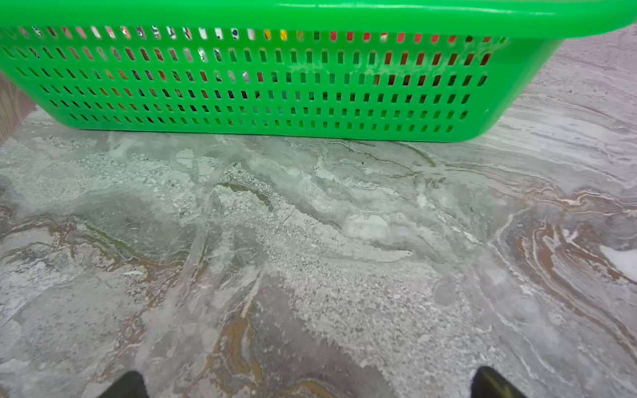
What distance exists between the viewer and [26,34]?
15.3 centimetres

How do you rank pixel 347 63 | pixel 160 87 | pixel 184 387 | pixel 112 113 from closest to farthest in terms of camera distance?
pixel 184 387 → pixel 347 63 → pixel 160 87 → pixel 112 113

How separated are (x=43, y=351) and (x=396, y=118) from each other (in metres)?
0.207

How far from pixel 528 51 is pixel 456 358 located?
12.9 centimetres

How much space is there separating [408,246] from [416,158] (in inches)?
2.34

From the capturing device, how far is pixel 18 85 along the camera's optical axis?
18.6cm

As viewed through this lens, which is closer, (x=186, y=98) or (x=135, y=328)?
(x=135, y=328)

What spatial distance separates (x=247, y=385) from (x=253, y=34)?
14.2cm

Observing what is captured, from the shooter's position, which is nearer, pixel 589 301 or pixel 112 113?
pixel 589 301

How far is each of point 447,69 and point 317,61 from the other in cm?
6.2

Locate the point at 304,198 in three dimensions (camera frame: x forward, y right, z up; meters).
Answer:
(0.195, -0.009, 0.000)

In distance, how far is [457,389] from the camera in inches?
5.49

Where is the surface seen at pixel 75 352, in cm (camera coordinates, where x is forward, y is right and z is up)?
(14.8, -10.9, -6.4)

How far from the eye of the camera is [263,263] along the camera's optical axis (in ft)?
0.564

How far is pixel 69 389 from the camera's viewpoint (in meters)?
0.140

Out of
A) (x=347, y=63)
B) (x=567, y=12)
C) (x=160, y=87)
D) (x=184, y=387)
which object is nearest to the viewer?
(x=567, y=12)

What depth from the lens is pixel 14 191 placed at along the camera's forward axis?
200 mm

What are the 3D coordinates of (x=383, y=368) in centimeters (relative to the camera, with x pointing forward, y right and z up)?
(14.4, 2.7, -6.7)

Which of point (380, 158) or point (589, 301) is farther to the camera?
point (380, 158)

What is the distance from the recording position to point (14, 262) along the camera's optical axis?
0.570ft

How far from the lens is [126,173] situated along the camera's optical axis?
8.19 inches

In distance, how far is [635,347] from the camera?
0.149 m

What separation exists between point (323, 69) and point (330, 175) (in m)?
0.061
